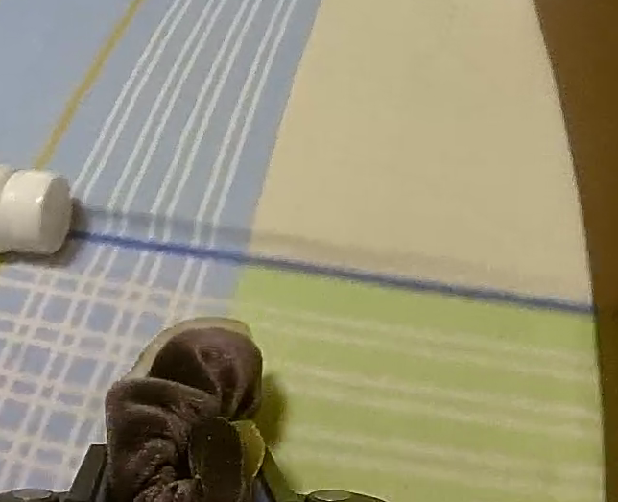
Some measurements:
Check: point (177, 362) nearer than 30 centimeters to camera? yes
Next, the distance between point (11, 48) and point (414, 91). 16.4 centimeters
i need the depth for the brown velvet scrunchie 12.3 centimeters
